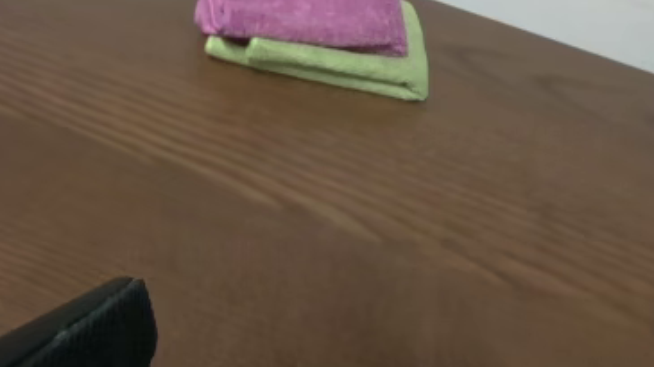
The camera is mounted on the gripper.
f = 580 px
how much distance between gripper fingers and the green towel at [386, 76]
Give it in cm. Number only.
35.1
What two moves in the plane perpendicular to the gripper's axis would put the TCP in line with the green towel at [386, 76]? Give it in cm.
left 2.3, then down 10.1
